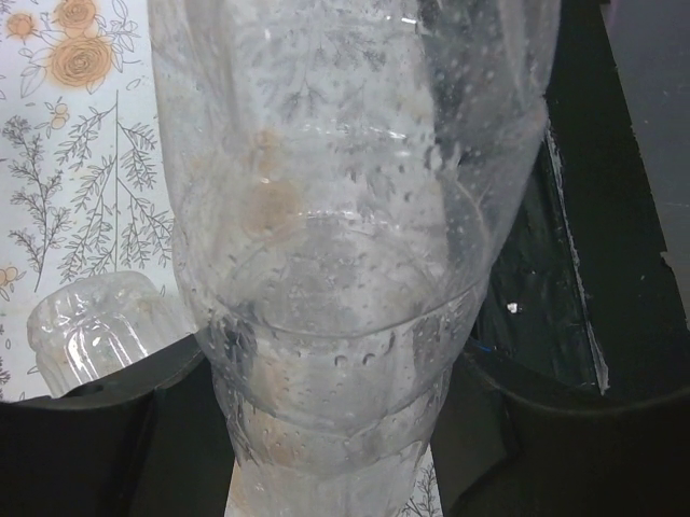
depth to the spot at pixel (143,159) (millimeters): 266
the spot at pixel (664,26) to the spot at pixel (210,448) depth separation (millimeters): 185
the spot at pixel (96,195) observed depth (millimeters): 261
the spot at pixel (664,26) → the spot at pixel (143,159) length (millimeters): 359
